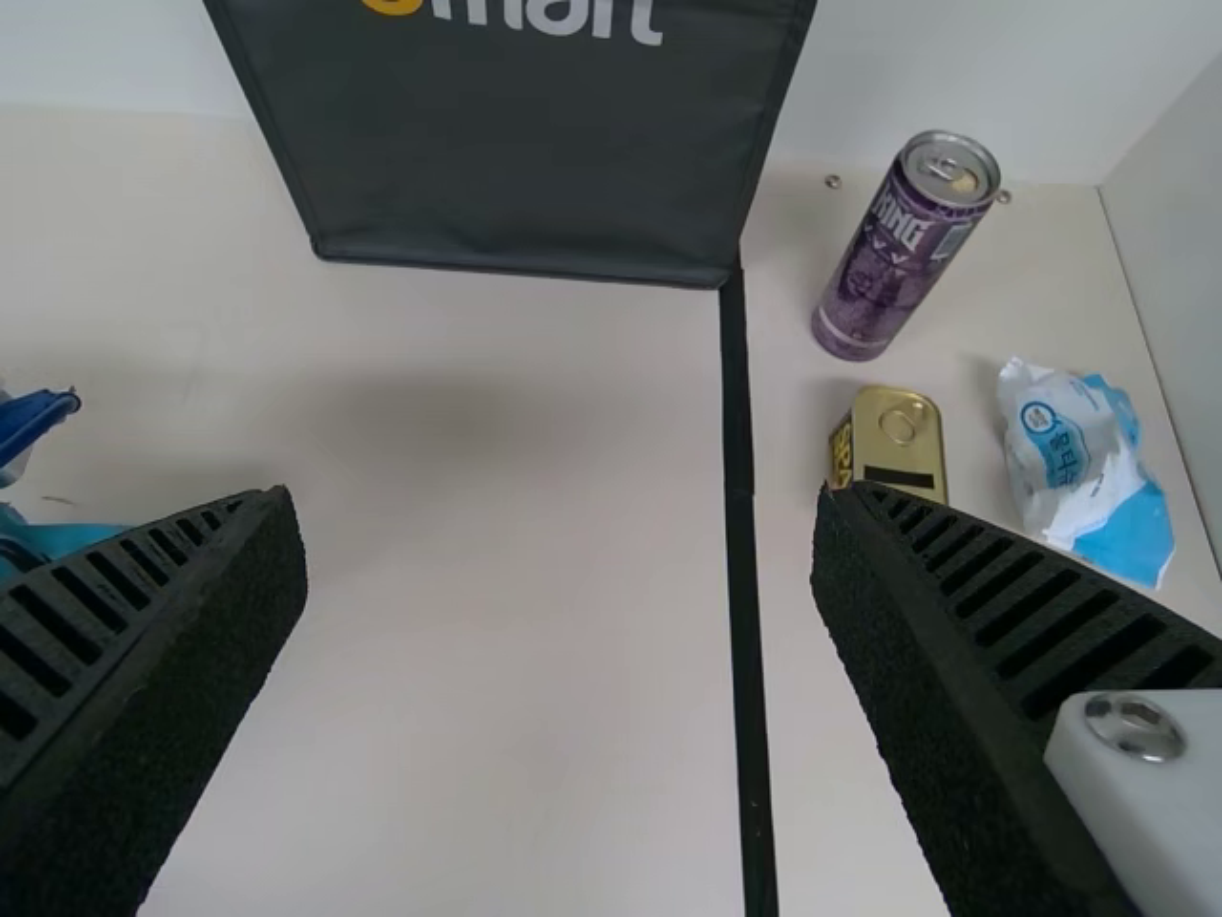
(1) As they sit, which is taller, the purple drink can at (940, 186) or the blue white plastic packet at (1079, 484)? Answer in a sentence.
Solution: The purple drink can is taller.
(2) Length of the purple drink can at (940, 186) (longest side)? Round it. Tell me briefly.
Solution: close to 6in
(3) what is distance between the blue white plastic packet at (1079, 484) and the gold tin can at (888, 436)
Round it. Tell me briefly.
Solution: Looks like 4in.
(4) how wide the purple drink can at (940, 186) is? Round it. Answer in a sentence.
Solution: That'd be about 2in.
